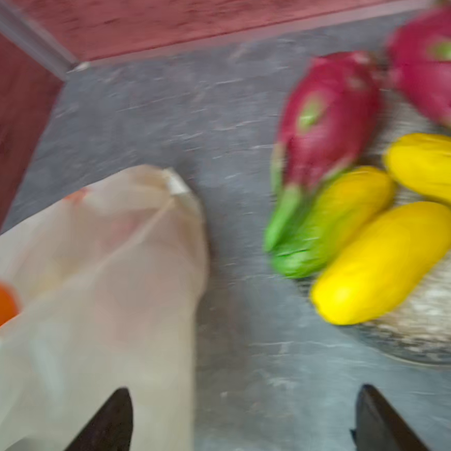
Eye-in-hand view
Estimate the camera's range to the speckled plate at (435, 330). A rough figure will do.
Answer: Maybe 0.27 metres.
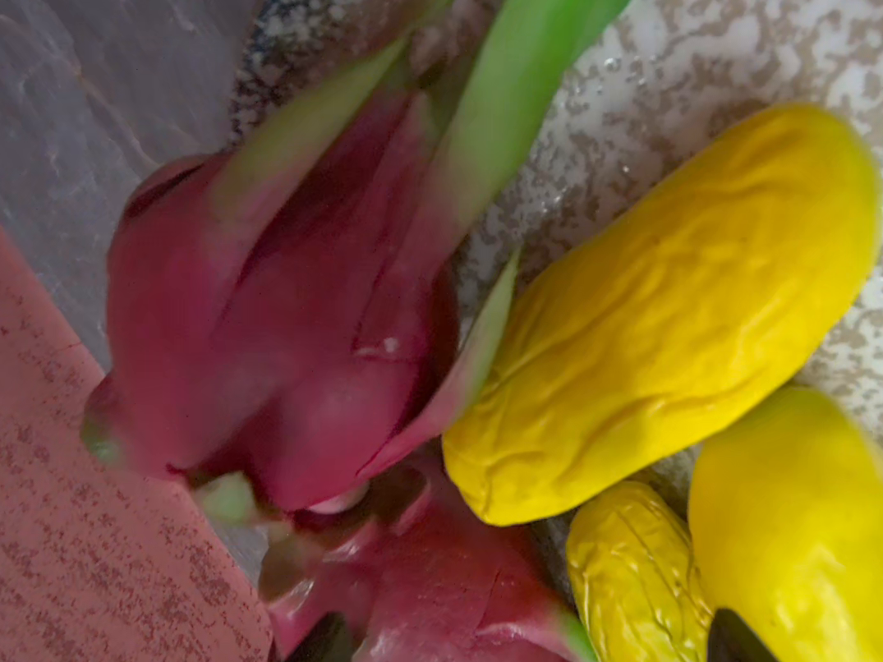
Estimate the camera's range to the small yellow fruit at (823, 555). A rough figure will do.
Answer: Maybe 0.12 metres.
